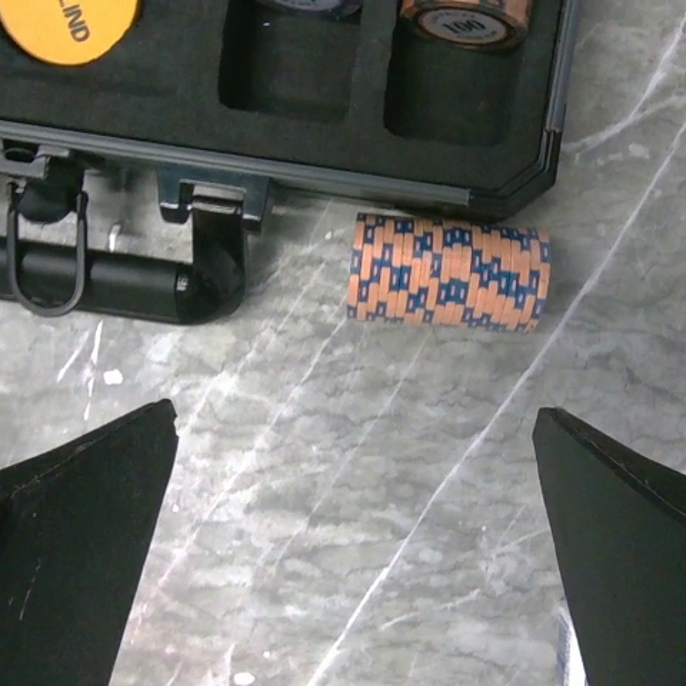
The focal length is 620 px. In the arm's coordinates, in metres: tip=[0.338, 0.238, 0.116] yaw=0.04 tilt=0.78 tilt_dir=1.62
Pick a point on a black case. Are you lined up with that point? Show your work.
Black case: pixel (252, 99)
Going straight down, the gripper lands at: (367, 363)
Error right in the picture ≈ -0.037 m
Error up in the picture ≈ 0.095 m
Picture right, in the arm's axes = (cos(yaw), sin(yaw)) = (cos(0.04), sin(0.04)) = (0.999, 0.040)
Picture up, in the arm's axes = (-sin(yaw), cos(yaw)) = (-0.040, 0.999)
Move = error right · picture right + error up · picture up = -0.037 · (0.999, 0.040) + 0.095 · (-0.040, 0.999) = (-0.041, 0.093) m
Target = tip + move = (0.338, 0.238) + (-0.041, 0.093) = (0.297, 0.331) m
Length of the move = √((-0.041)² + 0.093²) = 0.102 m
Lined up (within 0.02 m)? 0.102 ≥ 0.02, so no
